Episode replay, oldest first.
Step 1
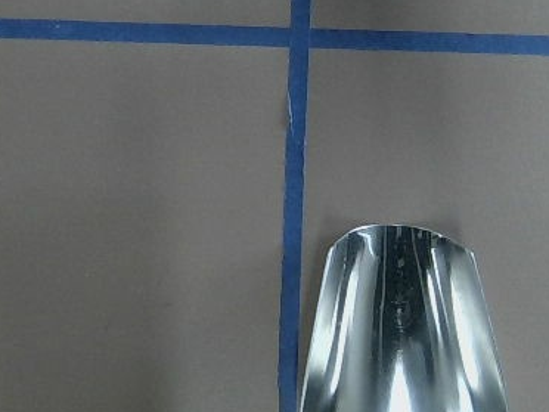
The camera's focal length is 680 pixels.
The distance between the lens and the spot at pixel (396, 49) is 0.35 m.
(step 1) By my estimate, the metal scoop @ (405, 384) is 0.34 m from the camera.
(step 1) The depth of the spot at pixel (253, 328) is 0.35 m.
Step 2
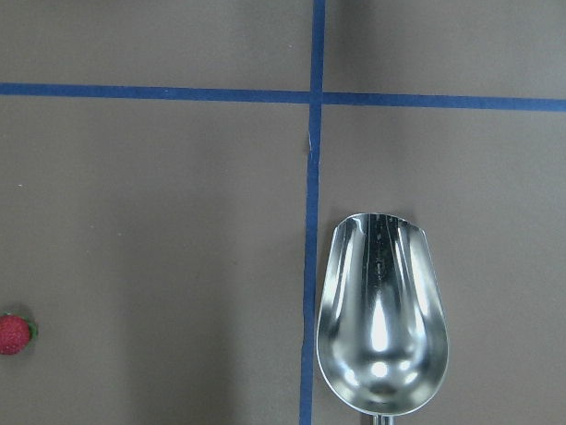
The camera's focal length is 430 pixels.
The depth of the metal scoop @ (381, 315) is 0.34 m.
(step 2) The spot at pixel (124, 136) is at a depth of 0.35 m.
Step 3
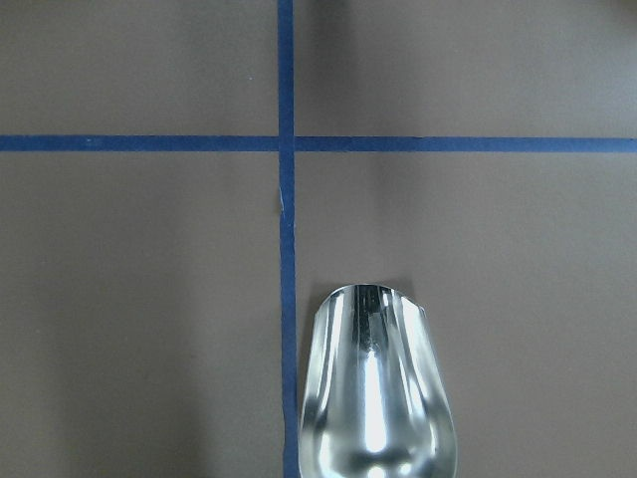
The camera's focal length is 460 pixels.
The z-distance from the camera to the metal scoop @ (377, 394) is 0.30 m.
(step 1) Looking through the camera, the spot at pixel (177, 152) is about 0.35 m away.
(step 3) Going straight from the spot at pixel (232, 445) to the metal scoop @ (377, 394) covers 0.10 m.
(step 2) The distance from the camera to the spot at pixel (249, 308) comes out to 0.35 m.
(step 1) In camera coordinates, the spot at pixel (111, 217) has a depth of 0.35 m.
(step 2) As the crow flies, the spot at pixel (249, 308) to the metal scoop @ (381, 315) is 0.11 m.
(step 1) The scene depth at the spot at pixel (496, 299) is 0.35 m.
